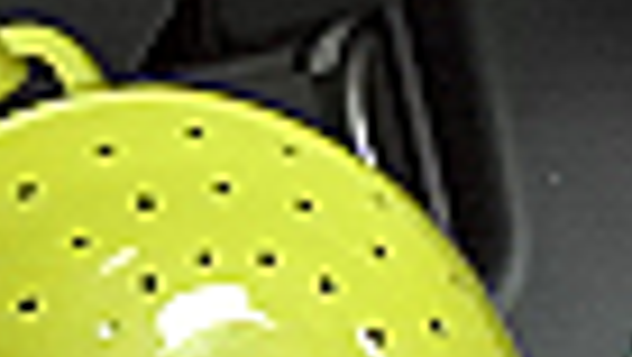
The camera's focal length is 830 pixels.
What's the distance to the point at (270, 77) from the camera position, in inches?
Approximately 17.9 inches

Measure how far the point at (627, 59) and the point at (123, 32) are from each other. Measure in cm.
Approximately 38.3 centimetres

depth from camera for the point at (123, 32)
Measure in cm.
Approximately 63.9 centimetres

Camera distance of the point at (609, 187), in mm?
Approximately 427 millimetres

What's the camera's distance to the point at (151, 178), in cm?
Approximately 14.8 centimetres

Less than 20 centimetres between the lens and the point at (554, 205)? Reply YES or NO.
NO

